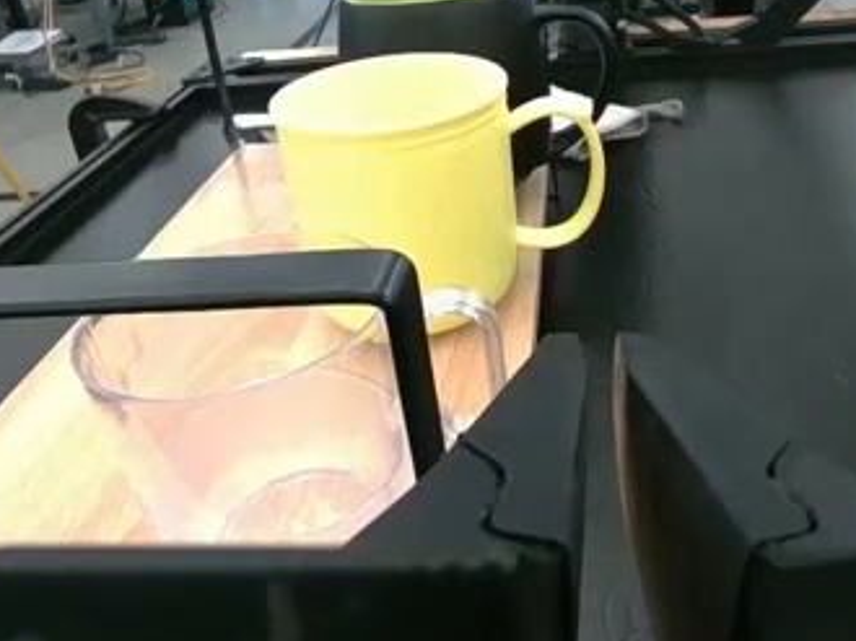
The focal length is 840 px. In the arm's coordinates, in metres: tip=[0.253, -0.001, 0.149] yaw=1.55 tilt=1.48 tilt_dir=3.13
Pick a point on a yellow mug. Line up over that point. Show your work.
Yellow mug: at (416, 175)
Spot straight below the gripper: below the image
Gap right in the image ≈ -0.051 m
Gap up in the image ≈ 0.182 m
Image right, in the arm's axes = (cos(yaw), sin(yaw)) = (cos(1.55), sin(1.55)) = (0.021, 1.000)
Image up, in the arm's axes = (-sin(yaw), cos(yaw)) = (-1.000, 0.021)
Move = gap right * image right + gap up * image up = -0.051 * (0.021, 1.000) + 0.182 * (-1.000, 0.021) = (-0.183, -0.047) m
New position = tip + move = (0.253, -0.001) + (-0.183, -0.047) = (0.070, -0.048) m
Distance to move = sqrt((-0.183)^2 + (-0.047)^2) = 0.189 m
Lined up before the move (within 0.02 m)? 0.189 >= 0.02, so no
